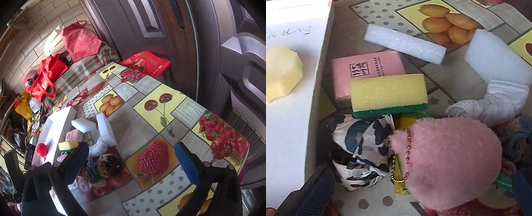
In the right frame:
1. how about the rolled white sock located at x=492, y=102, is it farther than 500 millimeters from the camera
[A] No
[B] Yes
A
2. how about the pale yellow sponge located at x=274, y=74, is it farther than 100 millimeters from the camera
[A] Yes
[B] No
A
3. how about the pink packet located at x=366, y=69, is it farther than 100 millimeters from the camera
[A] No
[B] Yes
B
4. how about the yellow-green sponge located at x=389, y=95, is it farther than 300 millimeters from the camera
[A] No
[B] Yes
A
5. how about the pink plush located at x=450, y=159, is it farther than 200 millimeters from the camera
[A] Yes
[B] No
B
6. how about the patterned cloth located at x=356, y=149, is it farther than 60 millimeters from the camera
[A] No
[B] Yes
B
